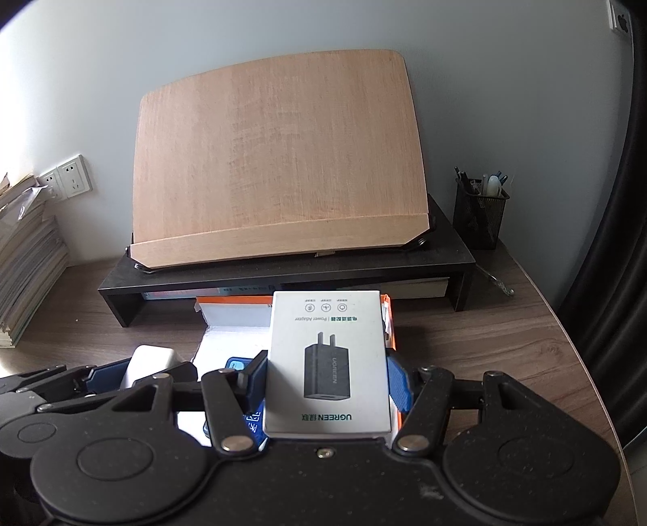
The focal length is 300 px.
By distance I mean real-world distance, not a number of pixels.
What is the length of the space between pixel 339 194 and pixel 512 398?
298 mm

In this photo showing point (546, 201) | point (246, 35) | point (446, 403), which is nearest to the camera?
point (446, 403)

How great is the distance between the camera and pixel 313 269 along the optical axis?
0.321m

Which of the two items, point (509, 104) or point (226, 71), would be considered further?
point (509, 104)

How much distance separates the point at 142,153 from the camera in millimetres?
342

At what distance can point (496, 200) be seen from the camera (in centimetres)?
39.2

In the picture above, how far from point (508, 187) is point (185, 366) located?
1.854 ft

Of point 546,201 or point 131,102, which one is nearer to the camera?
point 131,102

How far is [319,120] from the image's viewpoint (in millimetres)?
328

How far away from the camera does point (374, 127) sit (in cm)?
32.5

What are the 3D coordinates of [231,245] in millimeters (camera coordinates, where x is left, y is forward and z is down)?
(107, 332, -43)

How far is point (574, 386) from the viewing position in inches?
9.43

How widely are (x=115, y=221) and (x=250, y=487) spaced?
2.113ft

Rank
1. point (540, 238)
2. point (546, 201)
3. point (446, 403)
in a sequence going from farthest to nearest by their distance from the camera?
point (540, 238)
point (546, 201)
point (446, 403)

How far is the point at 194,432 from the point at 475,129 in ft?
1.866

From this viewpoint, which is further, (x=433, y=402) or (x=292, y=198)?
(x=292, y=198)

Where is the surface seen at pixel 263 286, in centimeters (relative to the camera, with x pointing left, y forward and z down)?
(7.0, 34.0, 0.3)

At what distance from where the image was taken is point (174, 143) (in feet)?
1.110

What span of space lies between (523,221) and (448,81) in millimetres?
313

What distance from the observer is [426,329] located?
33.8 centimetres

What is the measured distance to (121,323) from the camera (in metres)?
0.375

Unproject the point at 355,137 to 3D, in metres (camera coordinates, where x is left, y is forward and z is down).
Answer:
(-0.036, 0.328, -0.173)
